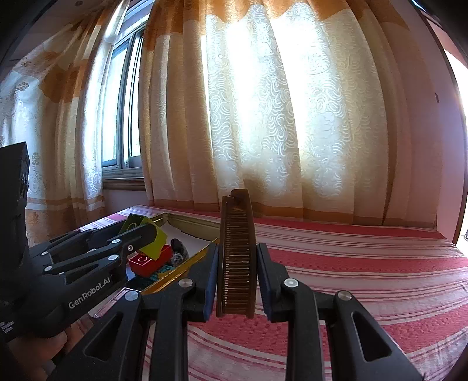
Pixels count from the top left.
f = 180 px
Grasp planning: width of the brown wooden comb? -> I'd say 0.025 m.
